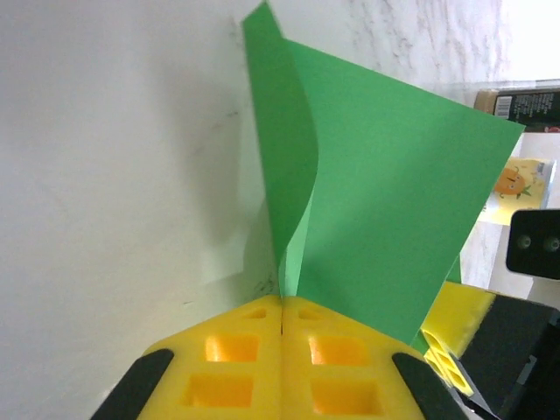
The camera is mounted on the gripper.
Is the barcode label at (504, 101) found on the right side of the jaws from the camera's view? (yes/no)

yes

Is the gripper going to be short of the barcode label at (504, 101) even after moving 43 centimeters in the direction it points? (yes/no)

no

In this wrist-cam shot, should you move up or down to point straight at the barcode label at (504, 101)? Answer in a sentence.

In the camera picture, the jaws need to travel toward the barcode label at (504, 101) by going up.

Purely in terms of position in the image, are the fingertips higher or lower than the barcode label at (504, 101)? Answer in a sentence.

The fingertips are lower in the image.

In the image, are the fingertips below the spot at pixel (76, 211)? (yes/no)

Yes.

